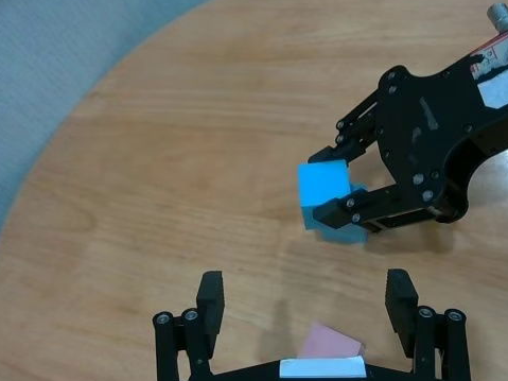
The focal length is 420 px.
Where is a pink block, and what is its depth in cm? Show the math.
Pixel: (323, 342)
Edges: (304, 340), (357, 340)
Span in pixels = 357 - 304 = 53 px
Real span ≈ 3.0 cm
Distance from the camera = focal length * real span / span in pixels = 420 * 3.0 / 53 = 23.8 cm
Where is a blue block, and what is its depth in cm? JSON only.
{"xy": [323, 180], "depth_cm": 25.1}
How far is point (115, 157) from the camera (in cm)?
39.7
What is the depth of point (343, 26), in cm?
39.8
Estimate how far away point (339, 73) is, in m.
0.370
